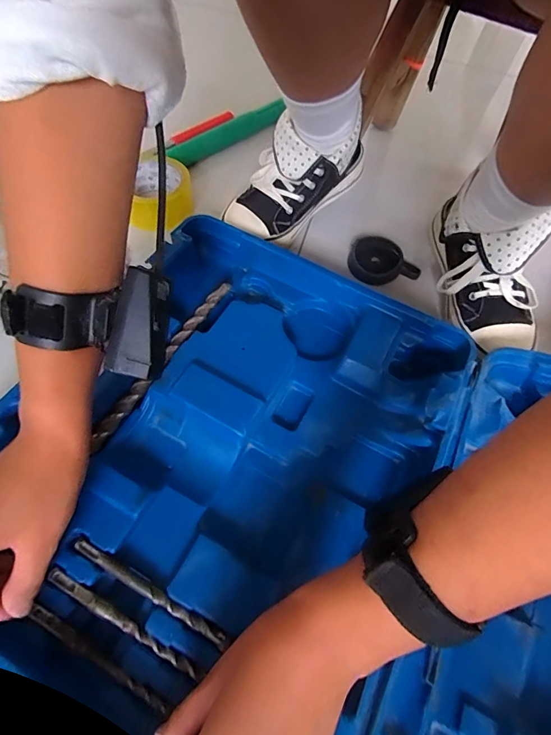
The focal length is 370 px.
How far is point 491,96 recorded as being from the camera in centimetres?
58.6

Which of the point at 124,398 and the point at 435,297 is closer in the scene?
the point at 124,398

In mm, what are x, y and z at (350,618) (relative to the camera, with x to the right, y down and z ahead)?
(39, 130, 194)

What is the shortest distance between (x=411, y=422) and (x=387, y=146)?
57.4 centimetres

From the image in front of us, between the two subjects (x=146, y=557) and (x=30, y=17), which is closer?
(x=30, y=17)

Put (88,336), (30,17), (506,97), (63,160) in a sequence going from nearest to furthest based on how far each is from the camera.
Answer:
1. (30,17)
2. (63,160)
3. (88,336)
4. (506,97)

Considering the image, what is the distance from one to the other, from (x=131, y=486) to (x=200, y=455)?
68 millimetres

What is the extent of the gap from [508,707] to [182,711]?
21.3 cm

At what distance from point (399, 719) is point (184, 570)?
17.3 centimetres

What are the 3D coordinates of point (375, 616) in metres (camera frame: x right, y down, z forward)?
(0.050, 0.125, 0.187)

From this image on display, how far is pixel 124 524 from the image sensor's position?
0.307 metres

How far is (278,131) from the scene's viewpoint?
1.450ft

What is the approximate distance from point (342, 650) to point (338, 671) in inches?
0.57

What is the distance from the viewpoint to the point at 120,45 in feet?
0.570

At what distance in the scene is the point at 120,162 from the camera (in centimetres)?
21.8

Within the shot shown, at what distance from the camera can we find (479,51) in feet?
1.910

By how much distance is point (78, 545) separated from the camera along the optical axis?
29.3cm

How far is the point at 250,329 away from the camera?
407 millimetres

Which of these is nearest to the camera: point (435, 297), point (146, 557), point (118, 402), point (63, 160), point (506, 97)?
point (63, 160)

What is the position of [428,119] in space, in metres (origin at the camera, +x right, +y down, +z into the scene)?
(0.266, -0.431, 0.649)

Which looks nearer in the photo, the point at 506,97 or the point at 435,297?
the point at 435,297

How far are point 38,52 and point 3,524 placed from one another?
25.3cm

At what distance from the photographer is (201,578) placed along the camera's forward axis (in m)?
0.296
